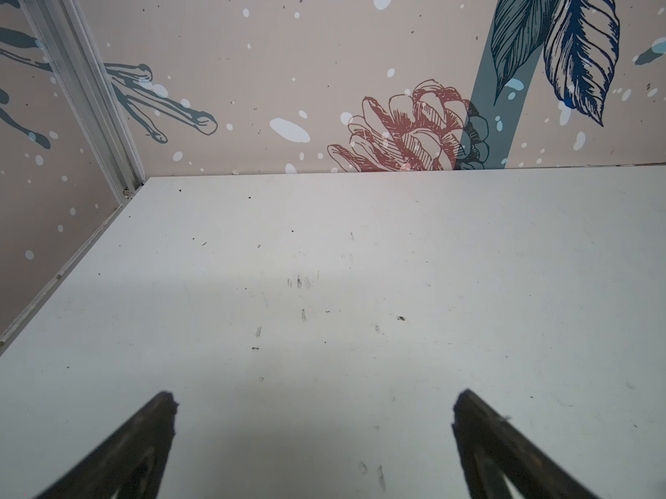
camera-to-point [53, 136] distance (cm): 32.6
depth to point [40, 156] (cm): 30.7
point [68, 289] range from camera (cm): 25.4
camera range gap point [291, 171] over point [275, 285] (cm): 20.7
sensor-to-point [170, 192] distance (cm): 38.5
point [197, 213] depth (from camera) (cm): 35.0
